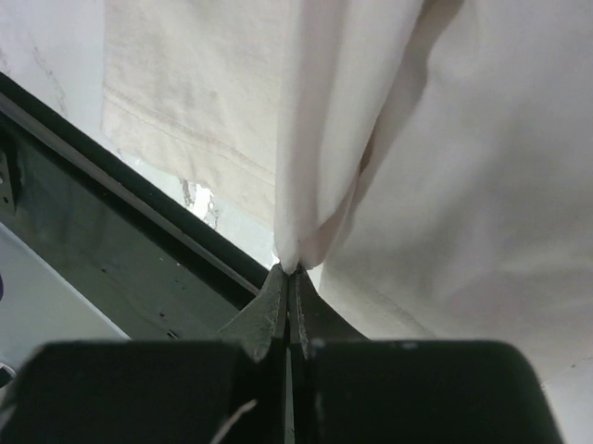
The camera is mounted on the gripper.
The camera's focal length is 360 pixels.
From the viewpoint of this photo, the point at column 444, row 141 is 11.8 cm away.
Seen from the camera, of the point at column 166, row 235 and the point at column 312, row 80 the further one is the point at column 166, row 235.
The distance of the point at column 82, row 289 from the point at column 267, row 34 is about 26.7 cm.
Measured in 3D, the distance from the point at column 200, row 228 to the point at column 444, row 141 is 13.5 cm.
